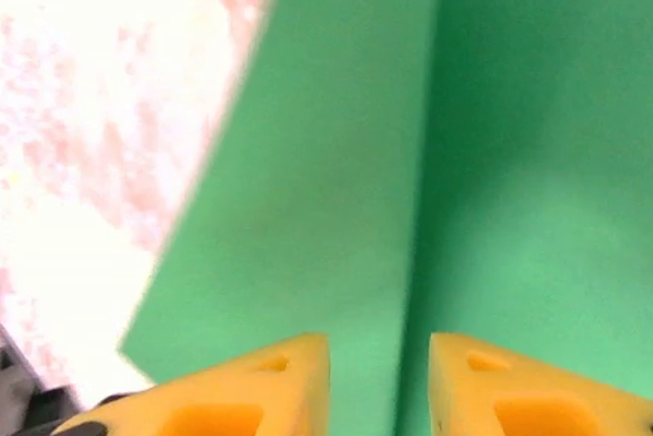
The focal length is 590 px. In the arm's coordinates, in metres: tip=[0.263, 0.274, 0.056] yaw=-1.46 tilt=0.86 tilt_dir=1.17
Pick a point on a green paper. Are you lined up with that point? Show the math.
Green paper: pixel (608, 209)
Going straight down, the gripper lands at: (538, 289)
Offset right in the image ≈ 0.015 m
Offset up in the image ≈ 0.019 m
Image right, in the arm's axes = (cos(yaw), sin(yaw)) = (cos(-1.46), sin(-1.46)) = (0.111, -0.994)
Image up, in the arm's axes = (-sin(yaw), cos(yaw)) = (0.994, 0.111)
Move = offset right × image right + offset up × image up = 0.015 × (0.111, -0.994) + 0.019 × (0.994, 0.111) = (0.021, -0.013) m
Goal = tip + move = (0.263, 0.274) + (0.021, -0.013) = (0.284, 0.261) m
Length of the move = √(0.021² + (-0.013)²) = 0.025 m
Lined up (within 0.02 m)? 0.025 ≥ 0.02, so no
